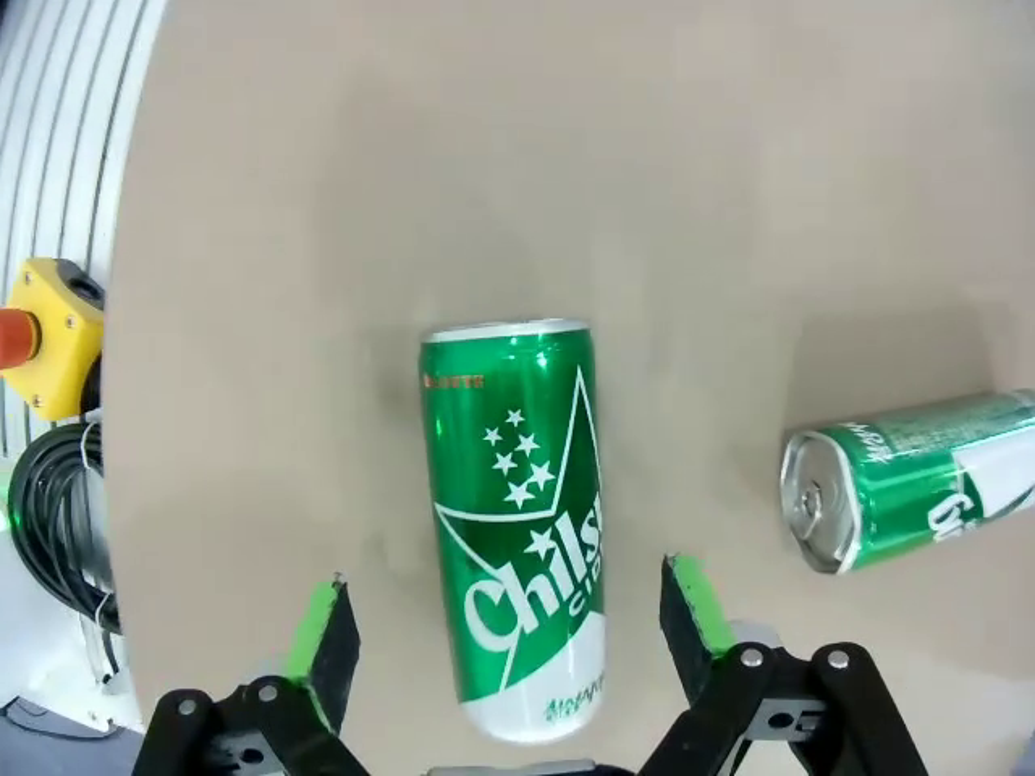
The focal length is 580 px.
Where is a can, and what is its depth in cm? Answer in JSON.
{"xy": [508, 387], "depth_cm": 14.8}
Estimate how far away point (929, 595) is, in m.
0.224
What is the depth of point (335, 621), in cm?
12.2
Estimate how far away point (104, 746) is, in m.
0.367
